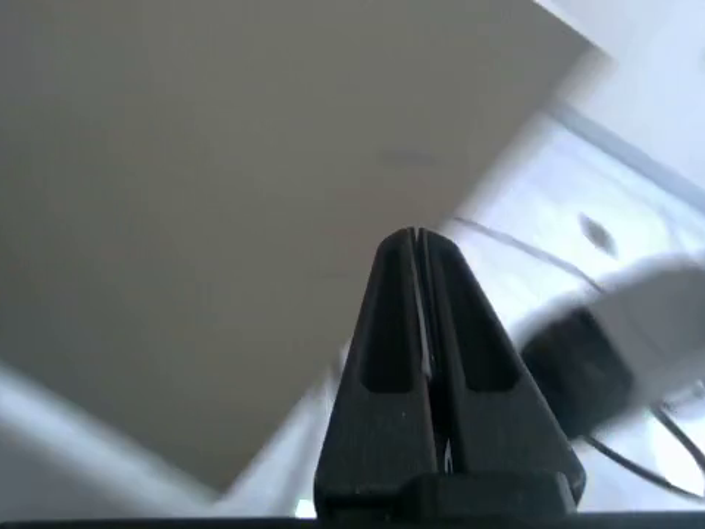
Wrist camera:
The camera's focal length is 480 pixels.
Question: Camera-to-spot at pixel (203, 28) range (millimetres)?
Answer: 285

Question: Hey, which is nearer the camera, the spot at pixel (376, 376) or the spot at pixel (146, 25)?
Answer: spot at pixel (376, 376)

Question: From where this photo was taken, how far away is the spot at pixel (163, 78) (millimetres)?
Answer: 307

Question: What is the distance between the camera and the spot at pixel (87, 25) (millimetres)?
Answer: 291

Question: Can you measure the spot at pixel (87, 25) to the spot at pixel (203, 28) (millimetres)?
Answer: 70

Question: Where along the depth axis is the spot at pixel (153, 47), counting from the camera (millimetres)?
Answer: 295

